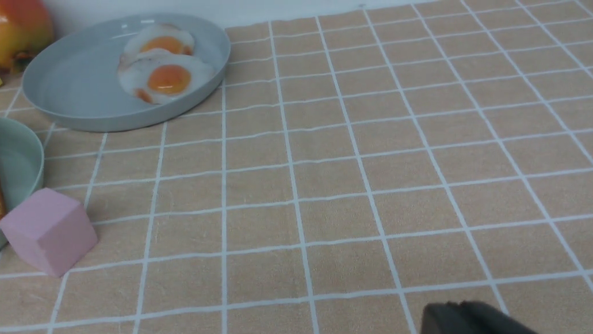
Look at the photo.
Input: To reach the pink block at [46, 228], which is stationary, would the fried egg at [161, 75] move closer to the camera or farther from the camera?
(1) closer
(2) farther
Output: 1
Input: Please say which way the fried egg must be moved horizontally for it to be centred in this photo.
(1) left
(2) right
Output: 2
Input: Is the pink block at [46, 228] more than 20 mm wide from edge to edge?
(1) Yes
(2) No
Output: 1
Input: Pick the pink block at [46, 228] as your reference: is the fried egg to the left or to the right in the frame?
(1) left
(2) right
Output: 2
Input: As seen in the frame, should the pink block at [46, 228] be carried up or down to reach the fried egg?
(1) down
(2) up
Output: 2
